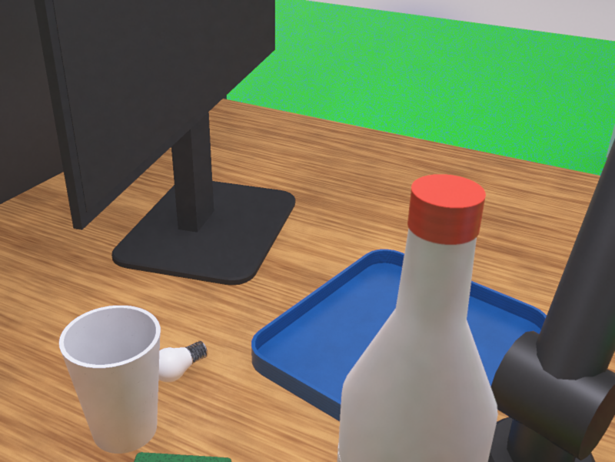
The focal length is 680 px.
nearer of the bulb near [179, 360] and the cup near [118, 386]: The cup.
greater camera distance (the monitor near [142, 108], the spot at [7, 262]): The spot at [7, 262].
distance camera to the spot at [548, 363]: 45.4 cm.
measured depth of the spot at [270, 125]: 114.6 cm.
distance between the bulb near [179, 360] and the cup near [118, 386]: 10.7 cm.
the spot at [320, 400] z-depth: 57.9 cm.
